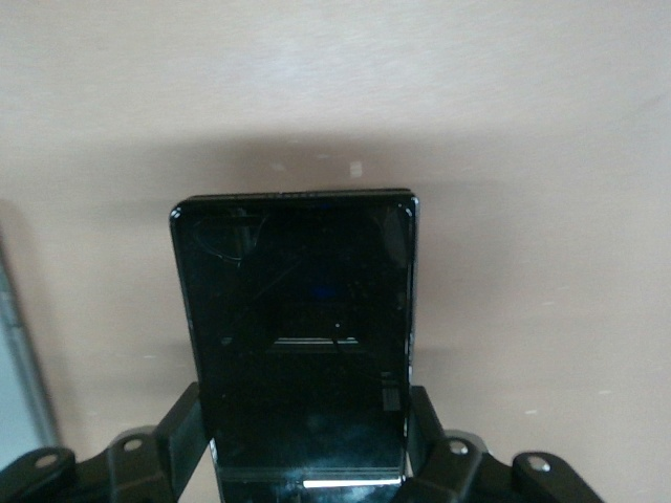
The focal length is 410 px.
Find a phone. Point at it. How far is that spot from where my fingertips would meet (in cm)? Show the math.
Where the fingertips would meet: pixel (311, 400), depth ≈ 16.4 cm
Phone: pixel (297, 280), depth ≈ 12.0 cm
Forward = object depth - fingertip depth = 12.0 - 16.4 = -4.4 cm
Right of the fingertips ≈ -0.1 cm
Down from the fingertips ≈ -5.2 cm
Straight-line distance = sqrt(forward^2 + right^2 + down^2) = sqrt((-4.4)^2 + (-0.1)^2 + (-5.2)^2) = 6.8 cm
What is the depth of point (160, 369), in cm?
17.8
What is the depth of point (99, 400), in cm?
18.4
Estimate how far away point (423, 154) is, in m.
0.150
